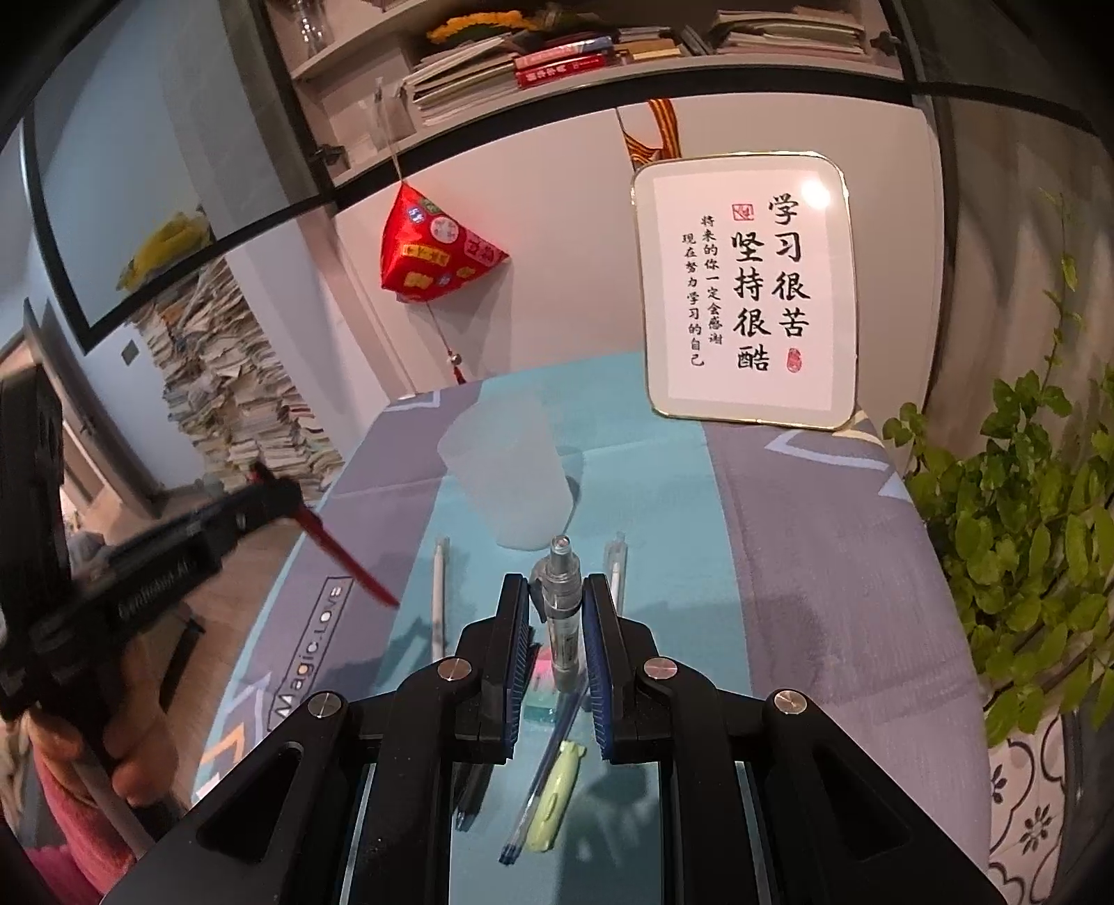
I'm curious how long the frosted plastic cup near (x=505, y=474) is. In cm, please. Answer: Somewhere around 11.5cm.
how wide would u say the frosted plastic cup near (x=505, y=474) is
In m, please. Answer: Something like 0.074m.
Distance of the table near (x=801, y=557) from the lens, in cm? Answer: Maybe 24.2cm.
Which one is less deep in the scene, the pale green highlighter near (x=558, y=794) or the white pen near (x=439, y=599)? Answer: The closer one is the pale green highlighter.
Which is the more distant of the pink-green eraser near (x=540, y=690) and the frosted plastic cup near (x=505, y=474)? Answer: I think the frosted plastic cup.
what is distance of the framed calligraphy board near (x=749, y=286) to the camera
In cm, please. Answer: Looks like 30.4cm.
